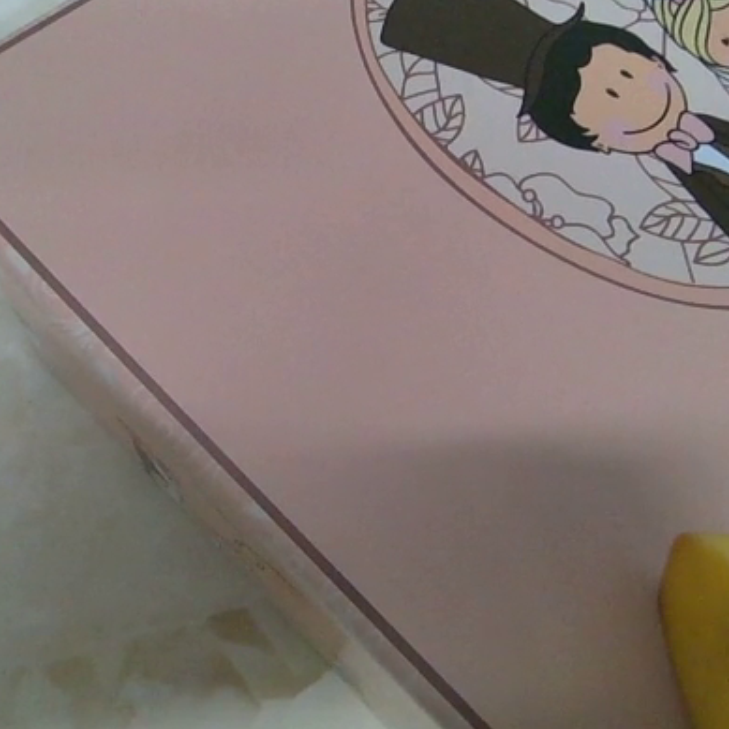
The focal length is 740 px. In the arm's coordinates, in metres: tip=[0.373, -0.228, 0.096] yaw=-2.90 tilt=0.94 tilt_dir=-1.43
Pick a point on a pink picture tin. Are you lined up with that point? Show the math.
Pink picture tin: pixel (445, 208)
Spot straight below the gripper: (291, 569)
Gap right in the image ~ 0.024 m
Gap up in the image ~ 0.055 m
Image right, in the arm's axes = (cos(yaw), sin(yaw)) = (cos(-2.90), sin(-2.90)) = (-0.971, -0.239)
Image up, in the arm's axes = (-sin(yaw), cos(yaw)) = (0.239, -0.971)
Move = gap right * image right + gap up * image up = 0.024 * (-0.971, -0.239) + 0.055 * (0.239, -0.971) = (-0.010, -0.059) m
New position = tip + move = (0.373, -0.228) + (-0.010, -0.059) = (0.363, -0.287) m
Length of the move = sqrt((-0.010)**2 + (-0.059)**2) = 0.060 m
Lined up (within 0.02 m)? 0.060 >= 0.02, so no
